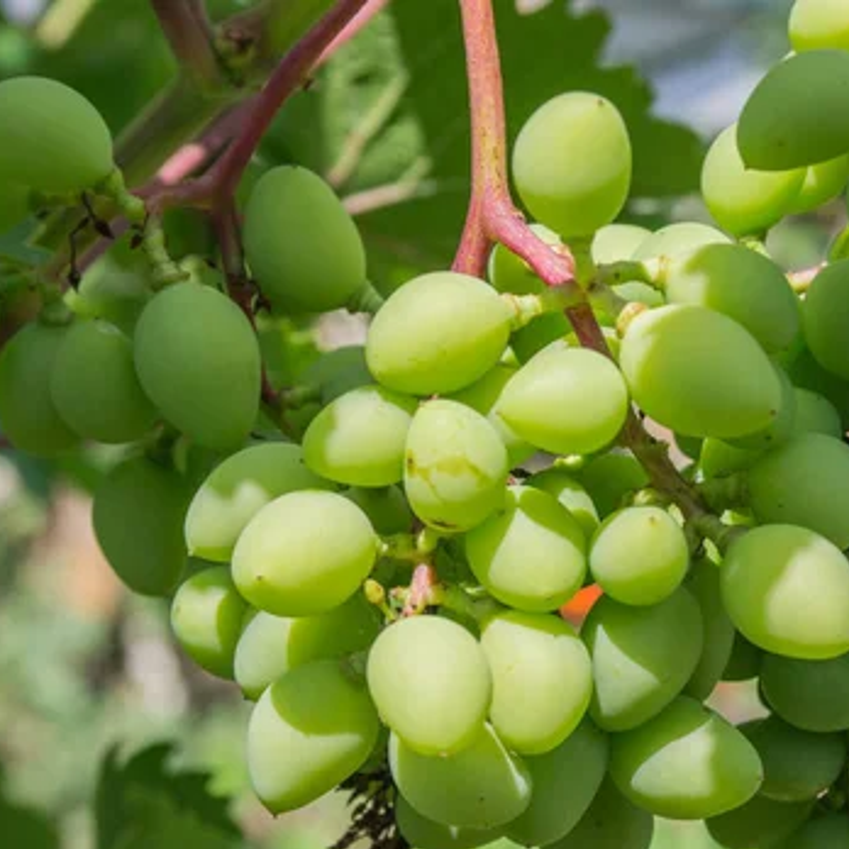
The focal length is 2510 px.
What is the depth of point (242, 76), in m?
0.41
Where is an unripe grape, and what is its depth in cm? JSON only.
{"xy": [218, 357], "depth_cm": 32.1}
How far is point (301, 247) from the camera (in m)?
0.34
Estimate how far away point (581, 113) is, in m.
0.31
